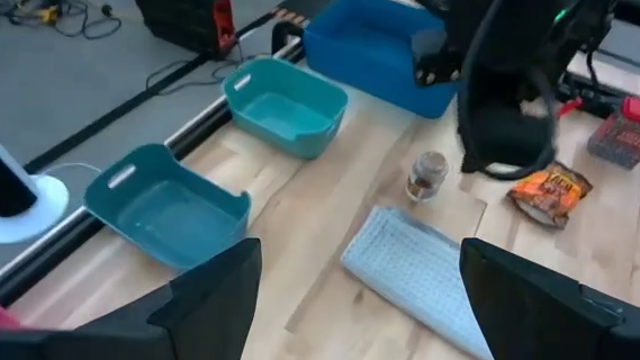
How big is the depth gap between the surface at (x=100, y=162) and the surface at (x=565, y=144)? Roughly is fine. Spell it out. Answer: thirty-nine inches
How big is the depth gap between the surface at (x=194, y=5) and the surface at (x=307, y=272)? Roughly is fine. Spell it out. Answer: fifty-six inches
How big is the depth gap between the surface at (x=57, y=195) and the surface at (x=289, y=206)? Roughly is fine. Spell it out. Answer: thirty-eight inches
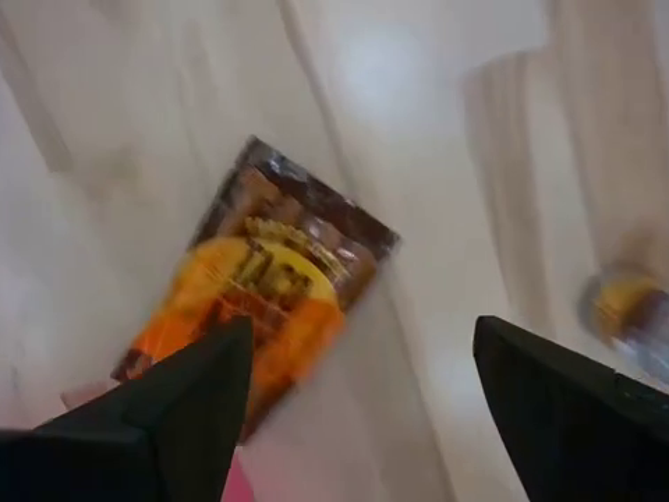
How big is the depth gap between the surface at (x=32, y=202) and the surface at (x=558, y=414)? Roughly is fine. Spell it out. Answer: five inches
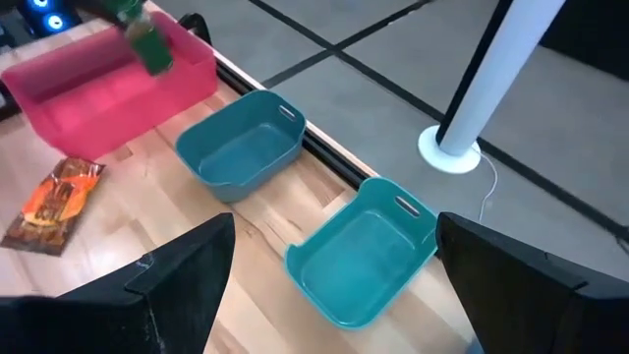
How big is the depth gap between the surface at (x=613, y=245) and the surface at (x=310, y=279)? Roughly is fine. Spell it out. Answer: thirty-seven inches
